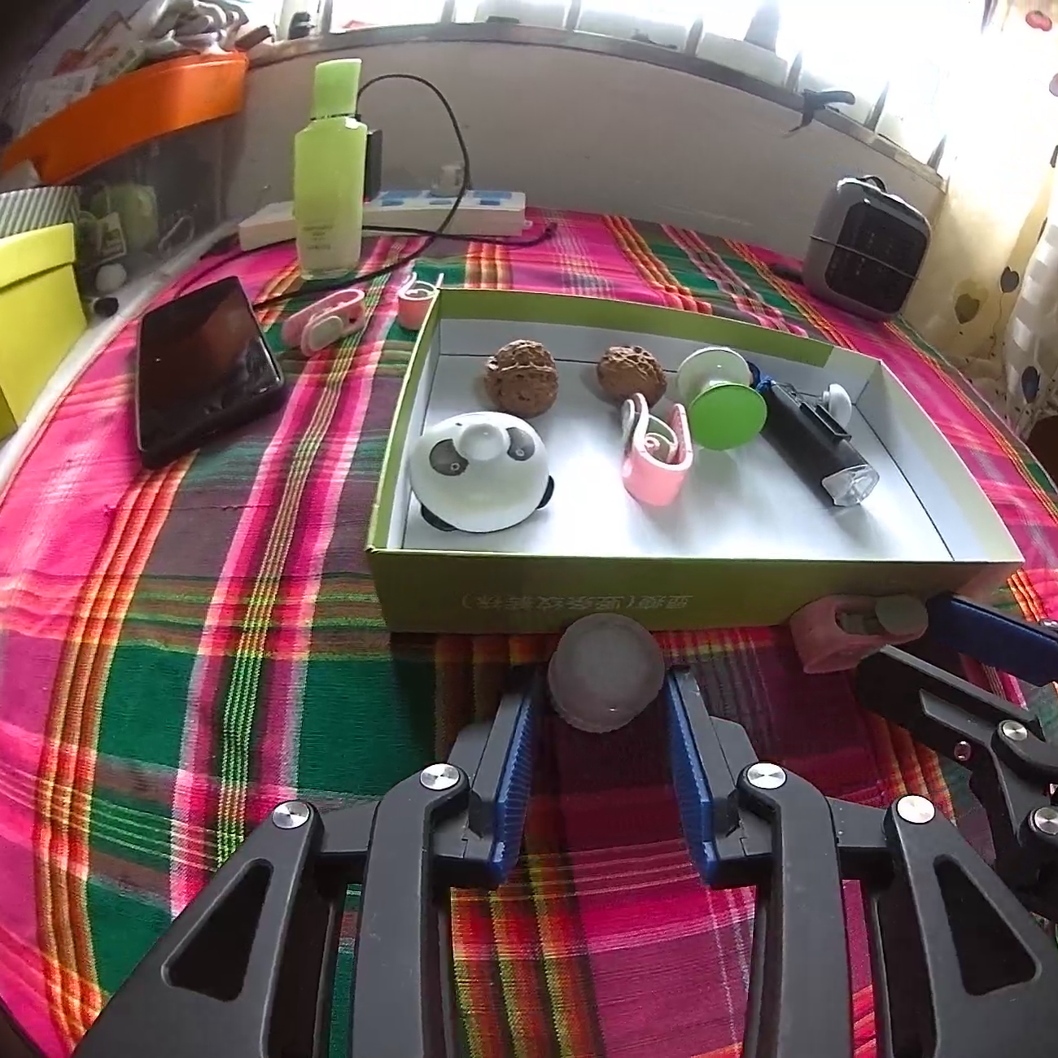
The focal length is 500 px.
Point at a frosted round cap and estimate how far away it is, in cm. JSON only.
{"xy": [606, 682], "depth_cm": 11.4}
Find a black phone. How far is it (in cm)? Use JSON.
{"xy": [198, 367], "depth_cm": 16.8}
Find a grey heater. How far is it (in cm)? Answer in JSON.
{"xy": [869, 249], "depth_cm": 35.0}
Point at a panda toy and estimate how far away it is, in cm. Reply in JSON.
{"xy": [478, 481], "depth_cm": 14.6}
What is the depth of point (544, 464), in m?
0.16
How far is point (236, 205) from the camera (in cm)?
36.0
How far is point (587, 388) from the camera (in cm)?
21.3
